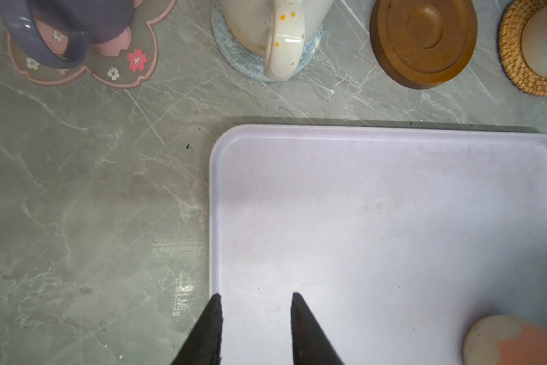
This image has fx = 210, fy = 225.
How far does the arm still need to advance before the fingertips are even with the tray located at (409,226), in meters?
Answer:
0.113 meters
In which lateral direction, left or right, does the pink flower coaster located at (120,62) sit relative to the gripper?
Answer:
left
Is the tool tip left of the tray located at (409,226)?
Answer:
yes
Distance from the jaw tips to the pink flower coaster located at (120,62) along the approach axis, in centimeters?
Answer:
15.3 centimeters
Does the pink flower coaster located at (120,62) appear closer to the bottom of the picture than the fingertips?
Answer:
no
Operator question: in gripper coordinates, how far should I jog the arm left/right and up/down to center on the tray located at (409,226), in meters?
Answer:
0.159 meters to the right, then 0.044 meters down
